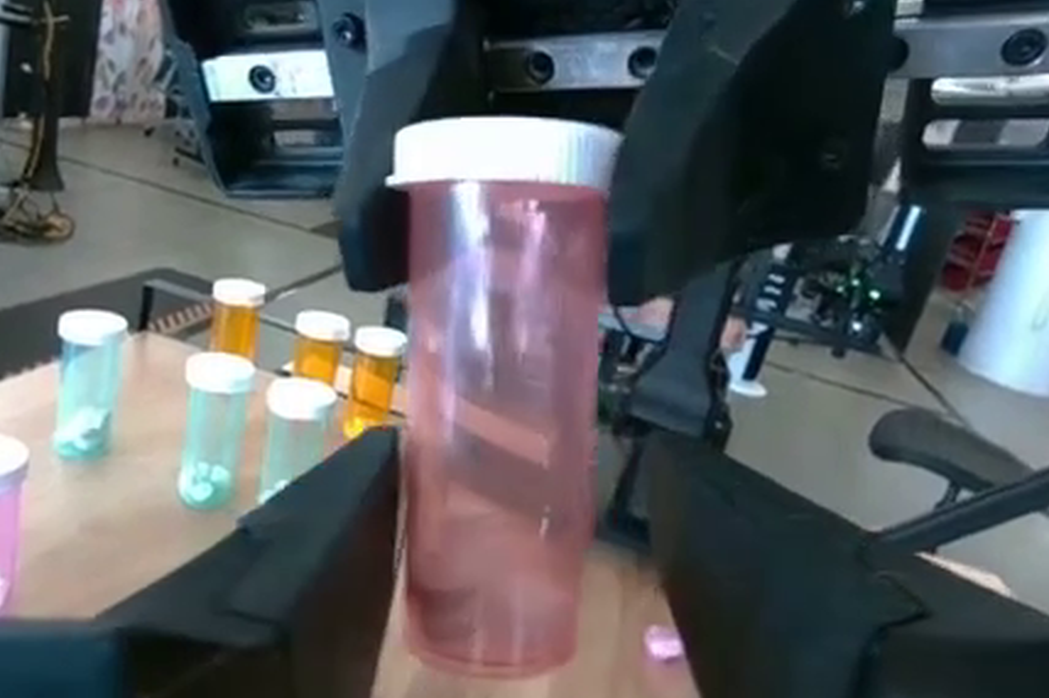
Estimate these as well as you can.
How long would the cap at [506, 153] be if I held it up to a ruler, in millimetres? 28 millimetres
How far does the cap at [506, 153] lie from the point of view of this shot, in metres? 0.095 metres
